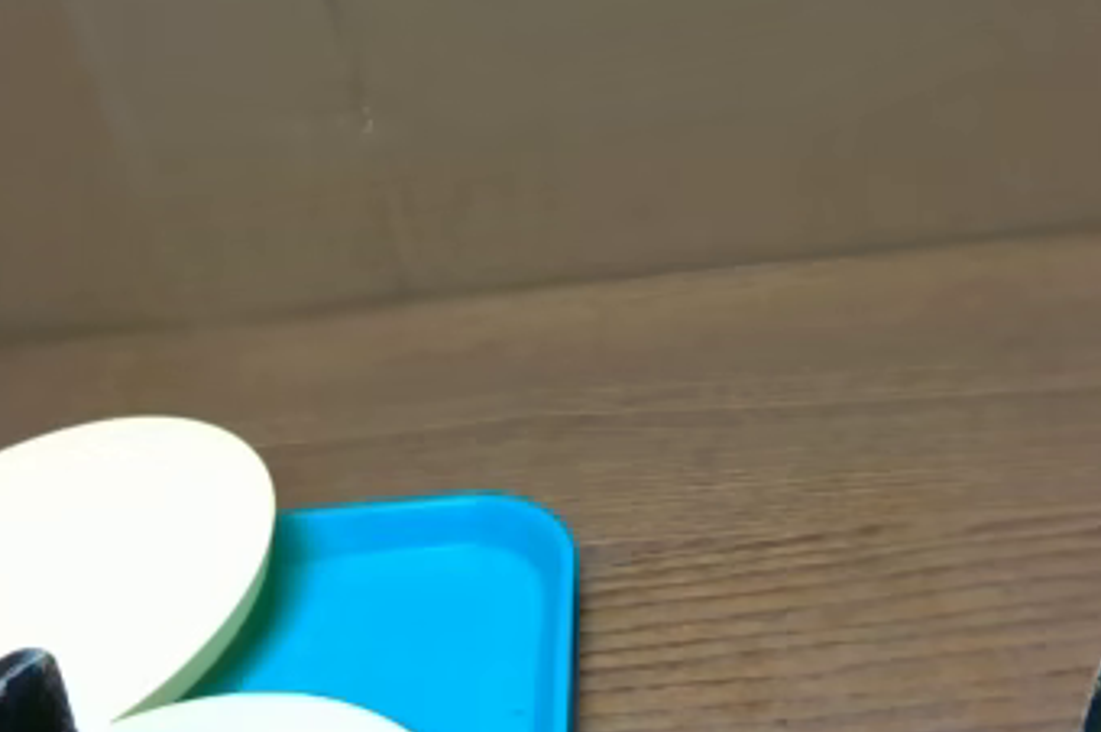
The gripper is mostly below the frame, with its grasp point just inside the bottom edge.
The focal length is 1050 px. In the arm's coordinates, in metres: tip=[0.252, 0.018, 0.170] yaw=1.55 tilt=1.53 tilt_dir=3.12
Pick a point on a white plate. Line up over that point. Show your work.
White plate: pixel (79, 552)
Where the gripper would land: below the picture
Gap right in the picture ≈ -0.232 m
Gap up in the picture ≈ 0.272 m
Picture right, in the arm's axes = (cos(yaw), sin(yaw)) = (cos(1.55), sin(1.55)) = (0.021, 1.000)
Picture up, in the arm's axes = (-sin(yaw), cos(yaw)) = (-1.000, 0.021)
Move = gap right · picture right + gap up · picture up = -0.232 · (0.021, 1.000) + 0.272 · (-1.000, 0.021) = (-0.277, -0.226) m
Goal = tip + move = (0.252, 0.018) + (-0.277, -0.226) = (-0.025, -0.208) m
Length of the move = √((-0.277)² + (-0.226)²) = 0.357 m
Lined up before moving (within 0.02 m)? 0.357 ≥ 0.02, so no
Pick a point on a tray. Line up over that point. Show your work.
Tray: pixel (409, 620)
Where the gripper would land: below the picture
Gap right in the picture ≈ -0.087 m
Gap up in the picture ≈ 0.219 m
Picture right, in the arm's axes = (cos(yaw), sin(yaw)) = (cos(1.55), sin(1.55)) = (0.021, 1.000)
Picture up, in the arm's axes = (-sin(yaw), cos(yaw)) = (-1.000, 0.021)
Move = gap right · picture right + gap up · picture up = -0.087 · (0.021, 1.000) + 0.219 · (-1.000, 0.021) = (-0.221, -0.082) m
Goal = tip + move = (0.252, 0.018) + (-0.221, -0.082) = (0.031, -0.064) m
Length of the move = √((-0.221)² + (-0.082)²) = 0.236 m
Lined up before moving (within 0.02 m)? 0.236 ≥ 0.02, so no
